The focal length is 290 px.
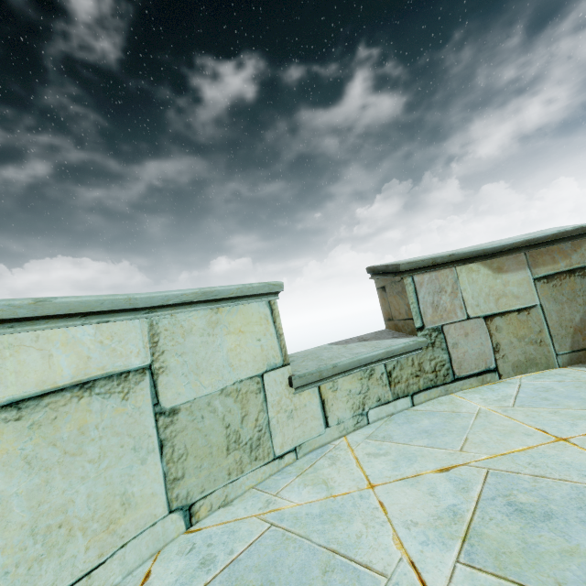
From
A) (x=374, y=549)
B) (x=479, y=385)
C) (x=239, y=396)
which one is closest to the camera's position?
(x=374, y=549)

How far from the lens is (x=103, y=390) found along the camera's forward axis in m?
1.56

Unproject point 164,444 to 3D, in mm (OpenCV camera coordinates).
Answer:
(-767, 904, 1747)

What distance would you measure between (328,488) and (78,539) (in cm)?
131

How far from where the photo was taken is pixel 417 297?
311 cm

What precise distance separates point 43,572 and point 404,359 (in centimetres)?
282

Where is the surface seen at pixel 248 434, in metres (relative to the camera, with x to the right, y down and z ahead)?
(-0.32, 1.01, 2.10)

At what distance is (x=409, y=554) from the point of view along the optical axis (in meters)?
1.25

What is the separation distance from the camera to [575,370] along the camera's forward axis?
2949 millimetres

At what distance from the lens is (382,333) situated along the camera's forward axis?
340 centimetres

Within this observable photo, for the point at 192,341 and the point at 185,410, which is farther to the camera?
the point at 192,341

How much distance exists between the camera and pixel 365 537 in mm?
1390

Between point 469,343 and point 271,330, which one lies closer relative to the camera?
point 271,330

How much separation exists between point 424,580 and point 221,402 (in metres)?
1.39

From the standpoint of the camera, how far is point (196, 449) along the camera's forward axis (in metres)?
1.86

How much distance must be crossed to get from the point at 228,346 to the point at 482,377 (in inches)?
107

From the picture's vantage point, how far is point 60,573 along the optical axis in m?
1.28

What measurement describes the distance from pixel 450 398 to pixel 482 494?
152 centimetres

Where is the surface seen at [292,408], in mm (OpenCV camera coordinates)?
(-4, 943, 2385)

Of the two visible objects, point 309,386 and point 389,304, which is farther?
point 389,304

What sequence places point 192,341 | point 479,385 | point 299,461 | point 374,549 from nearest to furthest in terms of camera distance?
point 374,549, point 192,341, point 299,461, point 479,385

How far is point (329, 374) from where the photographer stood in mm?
2541

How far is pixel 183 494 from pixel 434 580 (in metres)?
1.36
